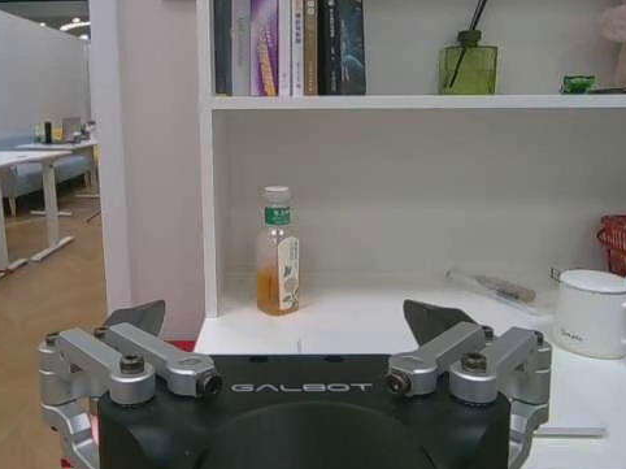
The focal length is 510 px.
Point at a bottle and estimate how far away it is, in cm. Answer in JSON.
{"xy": [278, 247], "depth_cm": 79.5}
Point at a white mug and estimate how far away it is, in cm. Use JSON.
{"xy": [601, 322], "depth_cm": 66.1}
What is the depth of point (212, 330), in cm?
76.4
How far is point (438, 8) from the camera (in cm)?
94.0
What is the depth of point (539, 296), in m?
0.881
